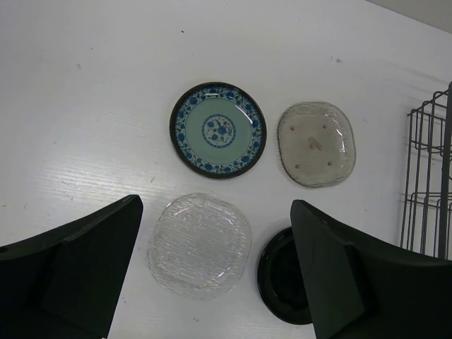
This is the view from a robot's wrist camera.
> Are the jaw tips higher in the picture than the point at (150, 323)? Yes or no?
Yes.
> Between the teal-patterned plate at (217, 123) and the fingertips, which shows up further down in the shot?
The fingertips.
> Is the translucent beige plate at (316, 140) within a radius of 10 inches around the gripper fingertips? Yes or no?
No.
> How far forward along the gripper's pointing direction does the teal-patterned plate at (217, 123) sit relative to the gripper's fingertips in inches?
9.9 inches.
